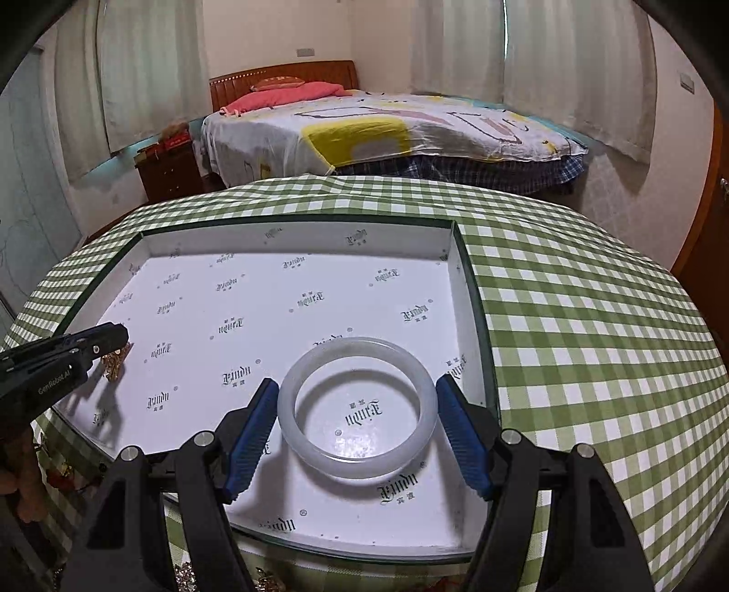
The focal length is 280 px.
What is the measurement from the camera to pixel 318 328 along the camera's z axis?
6.81 inches

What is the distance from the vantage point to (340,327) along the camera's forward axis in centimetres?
17.2

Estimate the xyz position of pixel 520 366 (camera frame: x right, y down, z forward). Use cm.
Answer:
(10.0, 3.3, 14.6)

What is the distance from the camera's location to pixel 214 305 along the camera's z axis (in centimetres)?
19.3

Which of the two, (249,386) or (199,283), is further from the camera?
(199,283)

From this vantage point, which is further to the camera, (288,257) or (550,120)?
(550,120)

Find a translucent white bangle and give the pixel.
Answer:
(357, 460)

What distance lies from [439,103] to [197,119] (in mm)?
1773

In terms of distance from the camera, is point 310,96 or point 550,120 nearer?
point 550,120

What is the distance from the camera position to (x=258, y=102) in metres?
1.42

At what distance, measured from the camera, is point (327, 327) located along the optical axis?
173mm

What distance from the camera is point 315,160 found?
0.41 metres

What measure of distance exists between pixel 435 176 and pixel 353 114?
23.5cm

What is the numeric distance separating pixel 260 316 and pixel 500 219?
0.25 m

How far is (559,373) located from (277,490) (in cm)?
17.3

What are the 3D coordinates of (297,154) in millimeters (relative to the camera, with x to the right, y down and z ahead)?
(-98, -265, 408)

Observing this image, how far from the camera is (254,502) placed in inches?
3.94

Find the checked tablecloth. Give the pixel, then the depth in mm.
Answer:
(592, 341), 151 mm

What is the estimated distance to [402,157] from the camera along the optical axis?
48.4 cm
